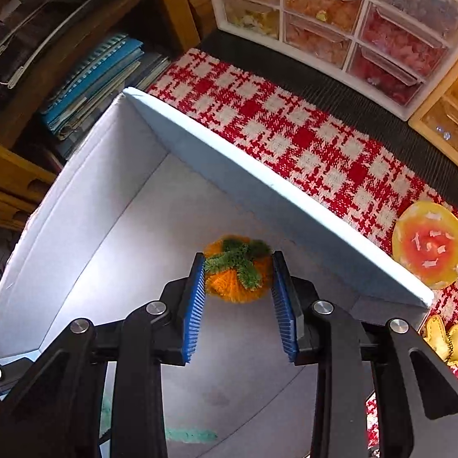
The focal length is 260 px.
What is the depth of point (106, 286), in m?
0.147
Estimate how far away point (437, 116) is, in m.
0.132
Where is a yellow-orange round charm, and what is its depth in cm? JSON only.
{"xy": [431, 245], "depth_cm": 11.0}
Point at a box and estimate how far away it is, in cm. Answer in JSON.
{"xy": [63, 226], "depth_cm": 11.2}
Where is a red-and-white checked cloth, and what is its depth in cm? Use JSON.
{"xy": [279, 126], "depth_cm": 16.4}
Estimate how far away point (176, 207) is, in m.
0.155
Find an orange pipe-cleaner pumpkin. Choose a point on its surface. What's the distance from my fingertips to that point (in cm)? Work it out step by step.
Where the fingertips would meet: pixel (240, 265), depth ≈ 12.9 cm
Orange pipe-cleaner pumpkin: pixel (237, 286), depth ≈ 10.7 cm
Forward = object depth - fingertip depth = 10.7 - 12.9 = -2.2 cm
Right of the fingertips ≈ -0.1 cm
Down from the fingertips ≈ 0.4 cm
Distance = √(forward² + right² + down²) = √((-2.2)² + (-0.1)² + 0.4²) = 2.2 cm
